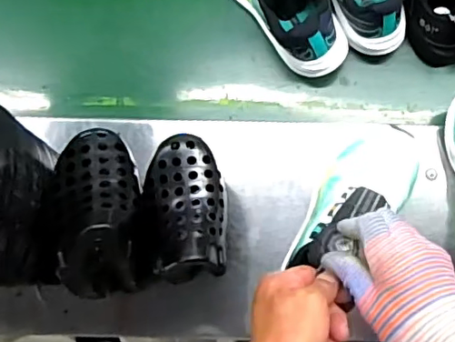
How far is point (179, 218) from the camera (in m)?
0.452
